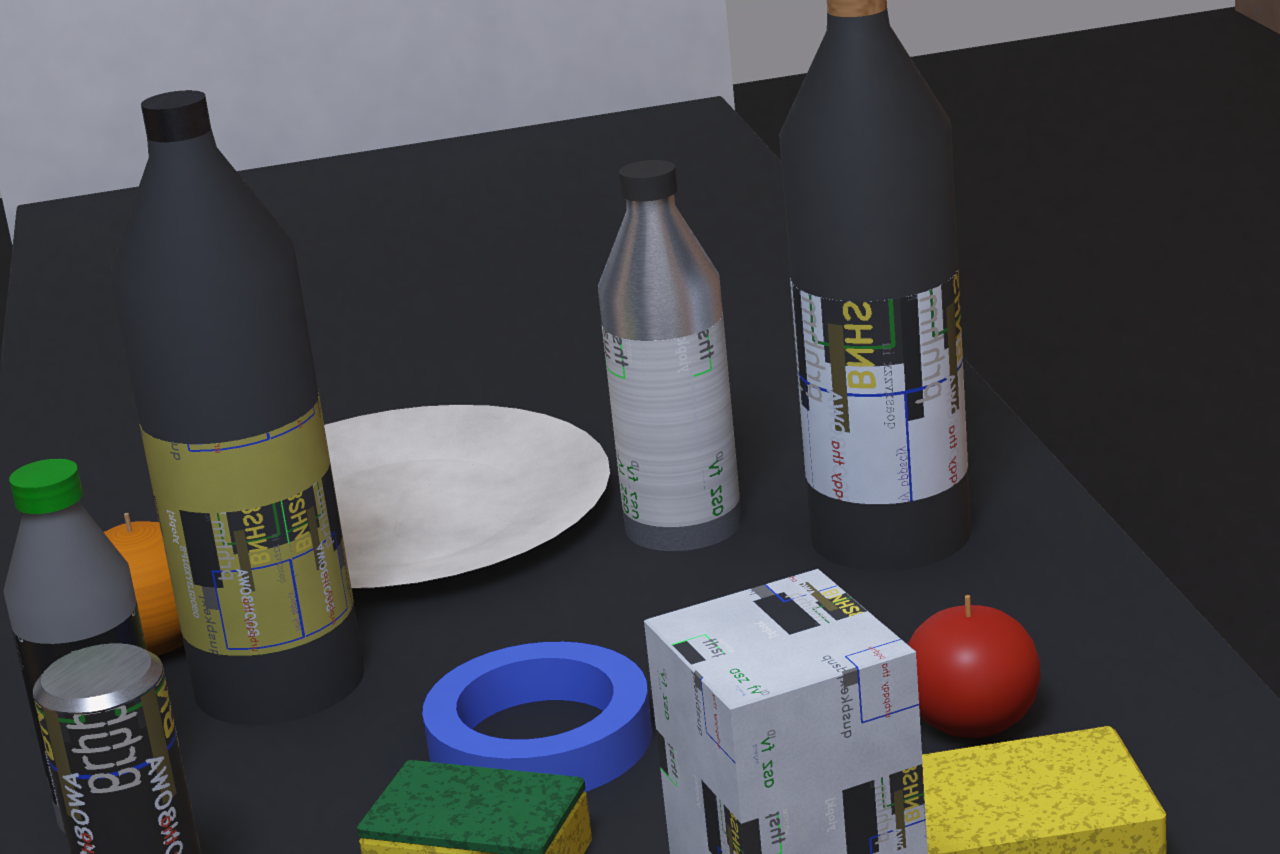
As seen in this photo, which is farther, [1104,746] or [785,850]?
[1104,746]

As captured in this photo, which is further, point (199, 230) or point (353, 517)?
point (353, 517)

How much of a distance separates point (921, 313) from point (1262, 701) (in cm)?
25.9

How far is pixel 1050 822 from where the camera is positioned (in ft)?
3.231

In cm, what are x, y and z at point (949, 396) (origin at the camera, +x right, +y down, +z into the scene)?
(16.2, -1.6, 125.7)

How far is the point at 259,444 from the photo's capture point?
1.140 m

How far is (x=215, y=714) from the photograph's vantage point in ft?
3.958

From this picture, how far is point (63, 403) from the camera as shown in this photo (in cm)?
161.9

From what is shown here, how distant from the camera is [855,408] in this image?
1246 millimetres

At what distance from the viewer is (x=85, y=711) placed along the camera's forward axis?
3.156 ft

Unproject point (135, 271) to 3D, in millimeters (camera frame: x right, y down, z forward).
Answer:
(-234, -72, 1113)

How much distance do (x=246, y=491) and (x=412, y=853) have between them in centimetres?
20.9

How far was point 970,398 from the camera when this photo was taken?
4.848 ft

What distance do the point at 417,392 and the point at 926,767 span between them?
62.9 cm

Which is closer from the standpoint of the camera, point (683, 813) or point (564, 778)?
point (683, 813)

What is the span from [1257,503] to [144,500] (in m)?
2.217

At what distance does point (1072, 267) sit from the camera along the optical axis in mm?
4249
